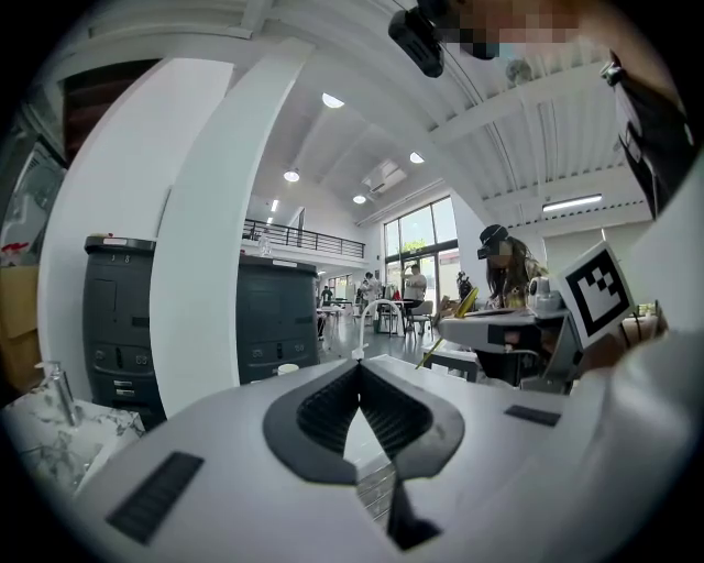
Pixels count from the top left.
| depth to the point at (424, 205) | 222 inches |
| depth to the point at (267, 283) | 31 inches |
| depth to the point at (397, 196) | 222 inches |
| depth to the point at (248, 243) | 187 inches |
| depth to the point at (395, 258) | 260 inches |
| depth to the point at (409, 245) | 242 inches |
